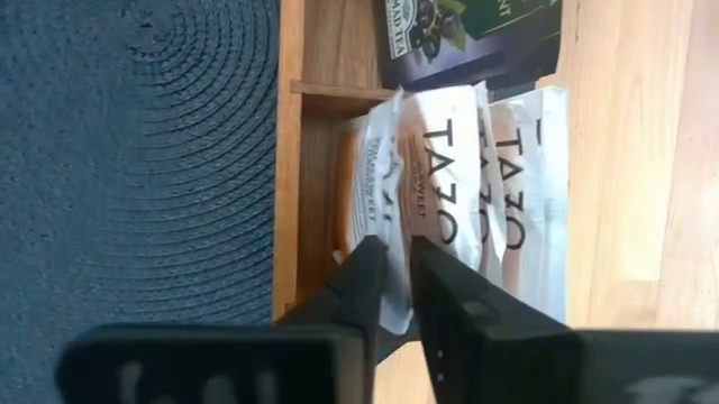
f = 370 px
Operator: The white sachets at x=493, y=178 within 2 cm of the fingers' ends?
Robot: No
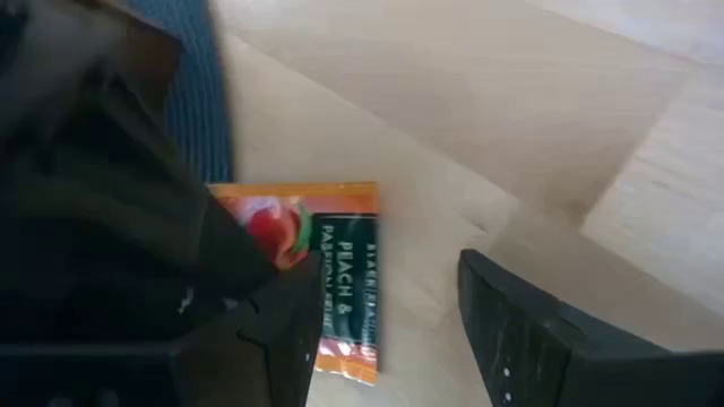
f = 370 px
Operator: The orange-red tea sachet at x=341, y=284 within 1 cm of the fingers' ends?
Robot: No
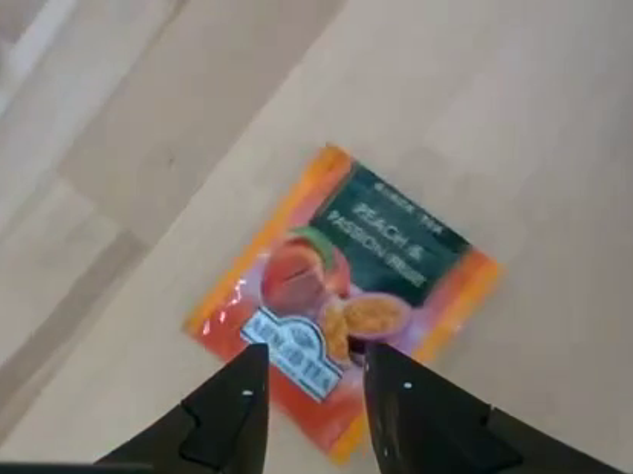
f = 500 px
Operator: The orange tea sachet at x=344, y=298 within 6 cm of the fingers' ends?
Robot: Yes
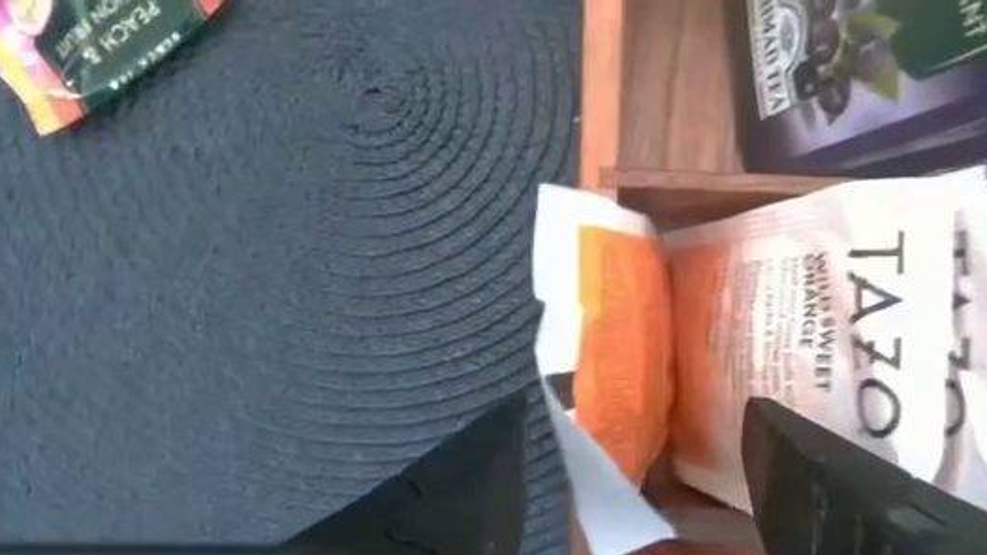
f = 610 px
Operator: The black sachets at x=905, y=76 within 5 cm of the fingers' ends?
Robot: No
